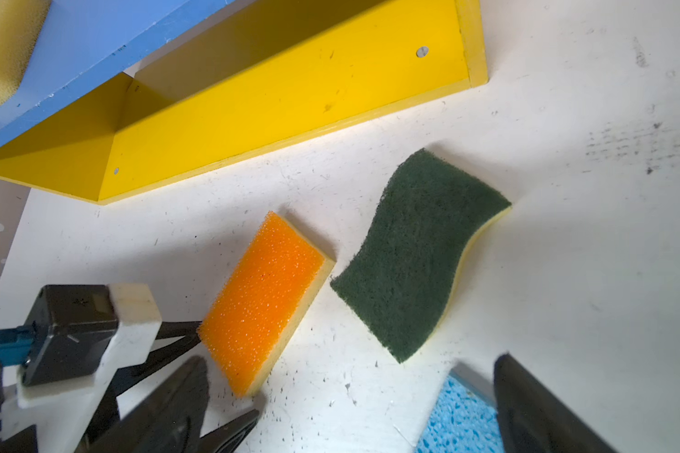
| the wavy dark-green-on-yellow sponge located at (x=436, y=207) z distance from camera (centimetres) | 19.3 |
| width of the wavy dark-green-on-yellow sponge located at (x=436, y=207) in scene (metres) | 0.062 |
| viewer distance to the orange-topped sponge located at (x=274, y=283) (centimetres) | 23.9 |
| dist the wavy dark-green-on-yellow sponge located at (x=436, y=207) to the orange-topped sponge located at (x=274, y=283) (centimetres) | 13.4 |
